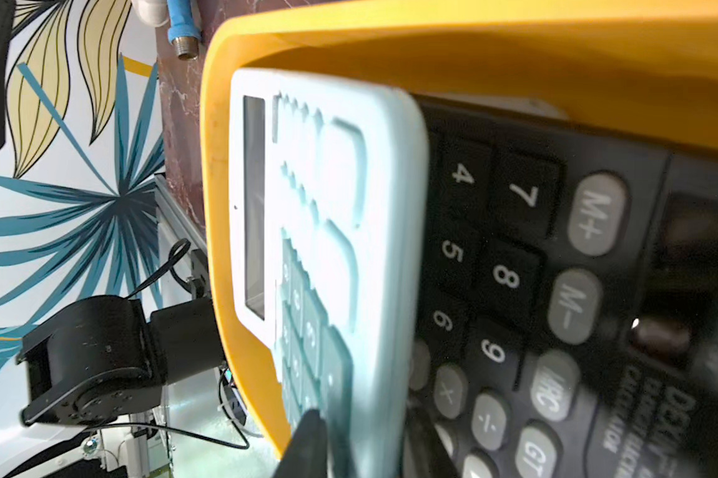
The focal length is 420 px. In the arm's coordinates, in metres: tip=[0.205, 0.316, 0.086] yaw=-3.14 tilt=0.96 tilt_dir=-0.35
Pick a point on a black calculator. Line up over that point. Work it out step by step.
Black calculator: at (690, 359)
Going straight down, the gripper lands at: (478, 364)
Error right in the image ≈ 0.045 m
Error up in the image ≈ 0.021 m
Image right, in the arm's axes = (cos(yaw), sin(yaw)) = (cos(-3.14), sin(-3.14)) = (-1.000, -0.002)
Image up, in the arm's axes = (-sin(yaw), cos(yaw)) = (0.002, -1.000)
Move = error right · image right + error up · image up = 0.045 · (-1.000, -0.002) + 0.021 · (0.002, -1.000) = (-0.045, -0.021) m
Goal = tip + move = (0.205, 0.316) + (-0.045, -0.021) = (0.160, 0.295) m
Length of the move = √((-0.045)² + (-0.021)²) = 0.050 m
Lined up before moving (within 0.02 m)? 0.050 ≥ 0.02, so no
